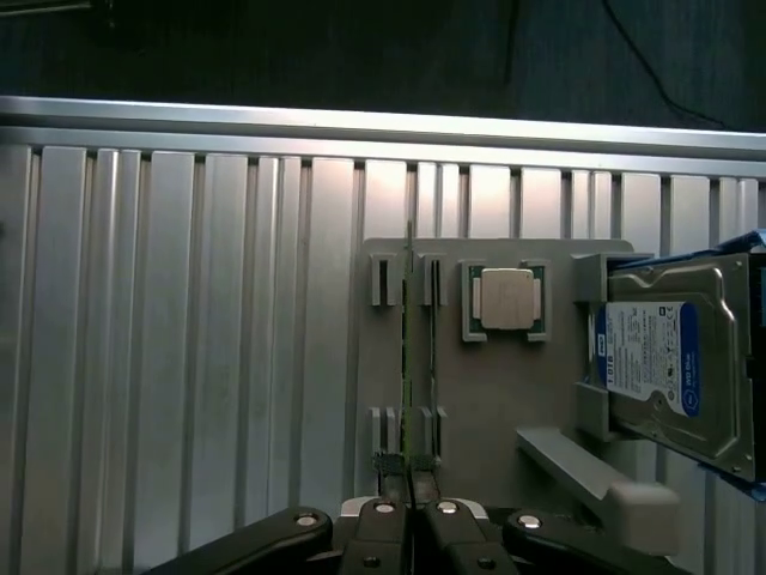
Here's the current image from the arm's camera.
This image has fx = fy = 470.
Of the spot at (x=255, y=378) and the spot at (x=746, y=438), the spot at (x=255, y=378) is lower.
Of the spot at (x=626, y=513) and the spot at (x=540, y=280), the spot at (x=626, y=513) is higher.
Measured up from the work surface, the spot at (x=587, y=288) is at 2.8 cm.
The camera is 35.3 cm above the work surface.
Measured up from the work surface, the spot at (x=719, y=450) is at 13.8 cm.
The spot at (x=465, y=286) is 2.0 cm above the work surface.
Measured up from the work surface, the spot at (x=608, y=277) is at 4.5 cm.
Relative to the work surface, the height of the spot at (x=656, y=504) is 14.5 cm.
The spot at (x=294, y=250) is 0.0 cm above the work surface.
